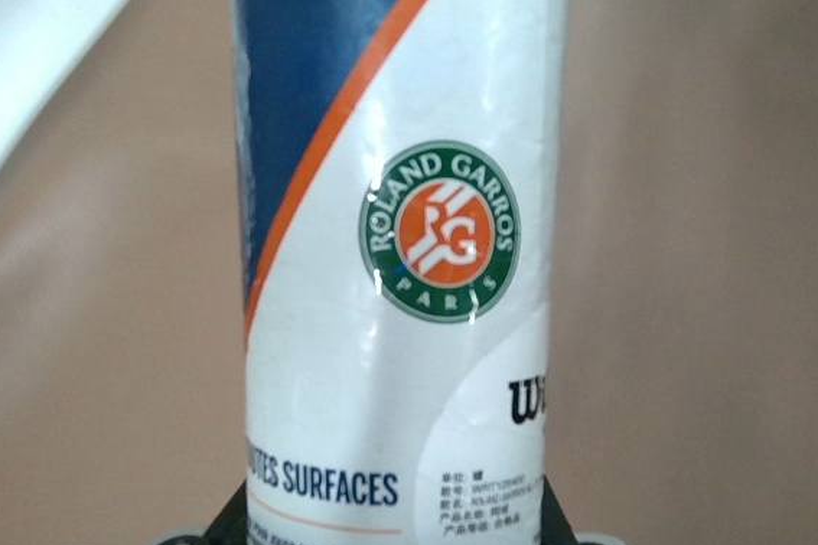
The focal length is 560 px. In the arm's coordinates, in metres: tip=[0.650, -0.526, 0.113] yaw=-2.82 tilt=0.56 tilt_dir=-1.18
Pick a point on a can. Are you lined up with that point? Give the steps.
Can: at (398, 74)
Where the gripper would land: (399, 515)
Gap right in the image ≈ 0.012 m
Gap up in the image ≈ 0.057 m
Image right, in the arm's axes = (cos(yaw), sin(yaw)) = (cos(-2.82), sin(-2.82)) = (-0.949, -0.316)
Image up, in the arm's axes = (-sin(yaw), cos(yaw)) = (0.316, -0.949)
Move = gap right × image right + gap up × image up = 0.012 × (-0.949, -0.316) + 0.057 × (0.316, -0.949) = (0.007, -0.058) m
New position = tip + move = (0.650, -0.526) + (0.007, -0.058) = (0.657, -0.584) m
Length of the move = √(0.007² + (-0.058)²) = 0.058 m
Lined up (within 0.02 m)? 0.058 ≥ 0.02, so no
